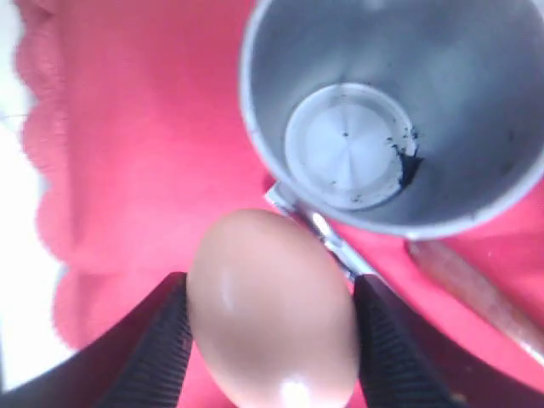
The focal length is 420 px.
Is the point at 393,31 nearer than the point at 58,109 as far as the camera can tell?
Yes

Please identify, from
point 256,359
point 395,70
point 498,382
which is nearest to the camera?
point 498,382

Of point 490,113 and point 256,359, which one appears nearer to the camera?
point 256,359

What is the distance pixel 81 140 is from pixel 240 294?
0.390ft

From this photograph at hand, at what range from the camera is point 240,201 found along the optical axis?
0.176m

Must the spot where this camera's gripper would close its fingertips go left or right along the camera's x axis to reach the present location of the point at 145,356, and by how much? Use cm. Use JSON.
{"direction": "left", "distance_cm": 2.5}

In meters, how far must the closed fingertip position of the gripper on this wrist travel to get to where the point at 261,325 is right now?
0.027

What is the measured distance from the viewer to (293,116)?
182 millimetres

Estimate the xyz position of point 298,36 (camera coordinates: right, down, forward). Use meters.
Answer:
(0.009, -0.049, 0.135)

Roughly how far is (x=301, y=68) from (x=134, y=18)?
0.263 ft

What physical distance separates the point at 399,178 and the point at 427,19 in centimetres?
6.6

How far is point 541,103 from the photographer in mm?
105

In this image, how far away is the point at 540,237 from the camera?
0.564 ft

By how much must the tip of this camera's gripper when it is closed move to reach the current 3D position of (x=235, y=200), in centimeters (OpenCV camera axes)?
(-1.7, -2.8, 5.6)

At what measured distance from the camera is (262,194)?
176 millimetres

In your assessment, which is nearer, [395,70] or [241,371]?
[241,371]

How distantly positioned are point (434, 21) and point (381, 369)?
4.05 inches

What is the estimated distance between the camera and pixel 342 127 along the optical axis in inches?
7.14

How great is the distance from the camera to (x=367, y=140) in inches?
7.11

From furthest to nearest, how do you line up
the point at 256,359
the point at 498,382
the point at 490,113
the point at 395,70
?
the point at 395,70, the point at 490,113, the point at 256,359, the point at 498,382

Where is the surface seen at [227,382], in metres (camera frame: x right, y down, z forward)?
(-0.010, 0.045, 0.098)

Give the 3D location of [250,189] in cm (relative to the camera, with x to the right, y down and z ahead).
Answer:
(-0.9, 0.1, 17.7)

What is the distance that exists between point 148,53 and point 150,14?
18mm

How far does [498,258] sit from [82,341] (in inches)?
6.85

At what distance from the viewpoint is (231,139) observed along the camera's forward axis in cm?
17.8

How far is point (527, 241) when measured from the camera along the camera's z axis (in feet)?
0.564

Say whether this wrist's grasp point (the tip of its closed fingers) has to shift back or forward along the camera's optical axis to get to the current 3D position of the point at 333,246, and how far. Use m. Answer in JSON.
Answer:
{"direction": "forward", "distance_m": 0.052}
